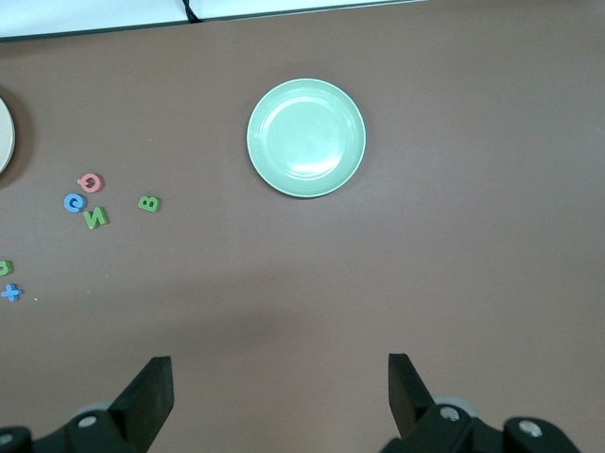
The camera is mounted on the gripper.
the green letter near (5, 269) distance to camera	25 inches
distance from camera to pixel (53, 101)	25 inches
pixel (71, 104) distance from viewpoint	25 inches
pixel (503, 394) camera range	25 inches
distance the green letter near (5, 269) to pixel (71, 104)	12 inches
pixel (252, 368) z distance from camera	25 inches
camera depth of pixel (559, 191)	25 inches
